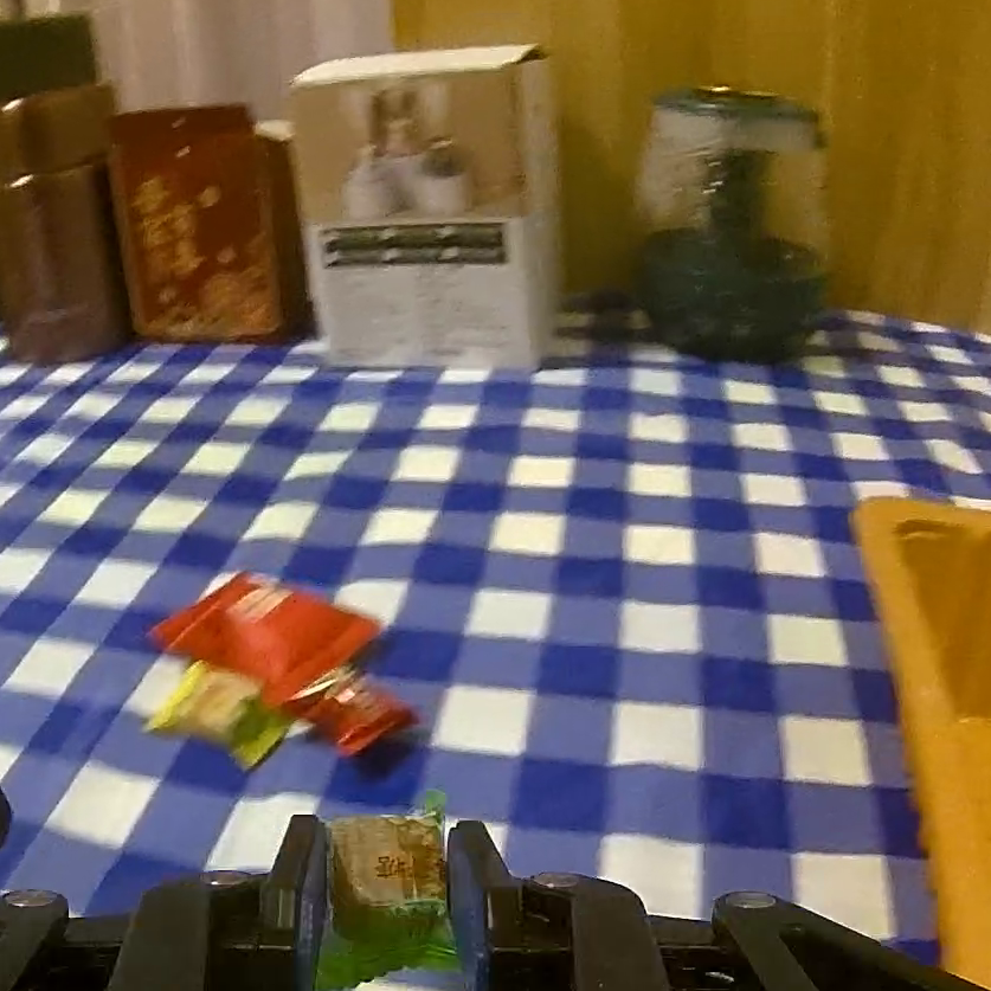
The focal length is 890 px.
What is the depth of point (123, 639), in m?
0.33
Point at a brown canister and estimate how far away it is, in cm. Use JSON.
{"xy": [36, 154], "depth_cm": 50.3}
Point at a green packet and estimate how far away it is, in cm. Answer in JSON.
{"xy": [385, 858], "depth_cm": 12.9}
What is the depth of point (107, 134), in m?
0.52
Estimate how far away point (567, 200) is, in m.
0.56
